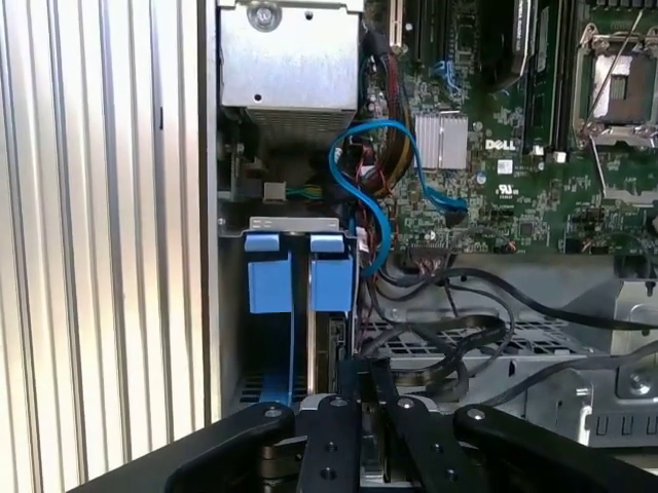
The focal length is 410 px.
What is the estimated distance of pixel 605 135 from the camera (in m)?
0.340

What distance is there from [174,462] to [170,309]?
0.295 m

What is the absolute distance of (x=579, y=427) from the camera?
0.219m

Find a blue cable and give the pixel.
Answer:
(384,227)

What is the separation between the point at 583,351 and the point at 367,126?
0.732ft

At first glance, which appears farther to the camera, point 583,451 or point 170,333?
point 170,333

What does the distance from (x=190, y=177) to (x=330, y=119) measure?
0.600 ft

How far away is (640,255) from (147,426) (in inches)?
18.43

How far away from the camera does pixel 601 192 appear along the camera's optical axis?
35.4 cm

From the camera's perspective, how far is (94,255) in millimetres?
344

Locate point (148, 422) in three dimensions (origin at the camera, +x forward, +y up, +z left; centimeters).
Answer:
(36.0, -15.3, 16.0)

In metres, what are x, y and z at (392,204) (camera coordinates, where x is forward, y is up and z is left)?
(0.339, 0.039, -0.053)

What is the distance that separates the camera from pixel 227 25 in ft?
0.586

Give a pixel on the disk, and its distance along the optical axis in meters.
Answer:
(331, 270), 0.204 meters

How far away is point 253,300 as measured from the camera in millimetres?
203

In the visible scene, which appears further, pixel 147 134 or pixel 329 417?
pixel 147 134

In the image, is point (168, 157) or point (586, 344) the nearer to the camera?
point (586, 344)

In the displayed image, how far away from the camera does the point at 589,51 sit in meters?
0.337

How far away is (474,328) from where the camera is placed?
1.171ft
